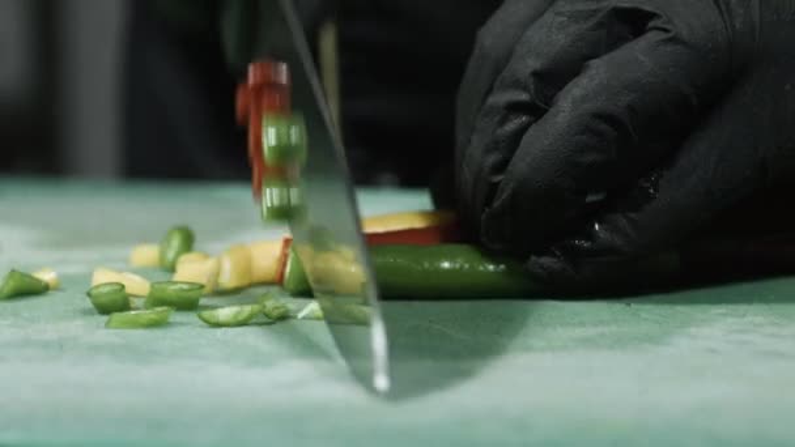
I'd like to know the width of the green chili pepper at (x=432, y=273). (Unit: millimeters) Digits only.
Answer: 16
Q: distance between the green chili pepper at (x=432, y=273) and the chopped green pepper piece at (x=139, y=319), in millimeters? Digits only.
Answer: 95
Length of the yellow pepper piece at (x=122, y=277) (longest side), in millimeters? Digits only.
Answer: 18
